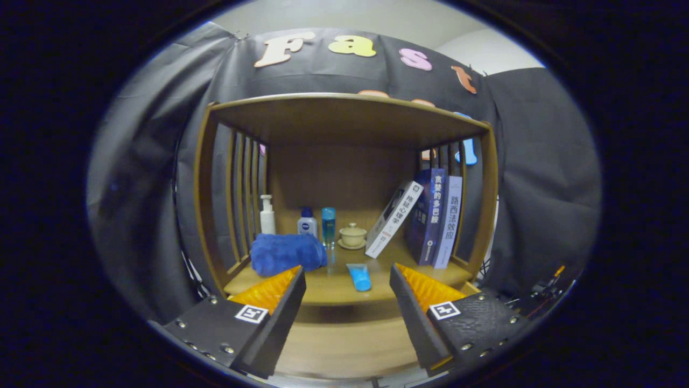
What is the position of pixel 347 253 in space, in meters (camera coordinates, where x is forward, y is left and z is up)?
(0.494, 0.005, -0.173)

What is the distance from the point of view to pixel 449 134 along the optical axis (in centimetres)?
37.7

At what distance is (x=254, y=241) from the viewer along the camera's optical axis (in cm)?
38.8

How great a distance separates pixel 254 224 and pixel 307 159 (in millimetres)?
297

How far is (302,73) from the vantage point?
549 millimetres

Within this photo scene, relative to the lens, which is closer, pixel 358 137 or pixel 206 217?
pixel 206 217

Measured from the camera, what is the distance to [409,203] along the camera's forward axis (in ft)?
1.401

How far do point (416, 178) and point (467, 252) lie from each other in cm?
67.8

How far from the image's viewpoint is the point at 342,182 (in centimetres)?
59.4

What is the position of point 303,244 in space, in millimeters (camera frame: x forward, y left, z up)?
(389, 107, -116)

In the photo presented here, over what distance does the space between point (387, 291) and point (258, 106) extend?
18.16 inches

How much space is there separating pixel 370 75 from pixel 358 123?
0.507m

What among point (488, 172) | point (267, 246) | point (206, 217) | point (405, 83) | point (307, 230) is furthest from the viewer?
point (405, 83)

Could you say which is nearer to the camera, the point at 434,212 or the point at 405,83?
the point at 434,212

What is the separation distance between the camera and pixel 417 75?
62.8 cm

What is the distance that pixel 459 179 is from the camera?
33.8 centimetres

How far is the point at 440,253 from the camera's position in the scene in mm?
356

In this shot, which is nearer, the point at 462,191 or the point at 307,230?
the point at 462,191

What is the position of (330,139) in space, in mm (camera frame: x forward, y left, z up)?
(499, 57, 212)

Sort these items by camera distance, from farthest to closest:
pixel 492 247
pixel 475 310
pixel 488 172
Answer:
pixel 492 247 → pixel 488 172 → pixel 475 310

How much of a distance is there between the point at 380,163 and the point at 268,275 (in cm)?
52.2

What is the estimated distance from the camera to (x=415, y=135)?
0.425m

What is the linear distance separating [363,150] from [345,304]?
532 mm
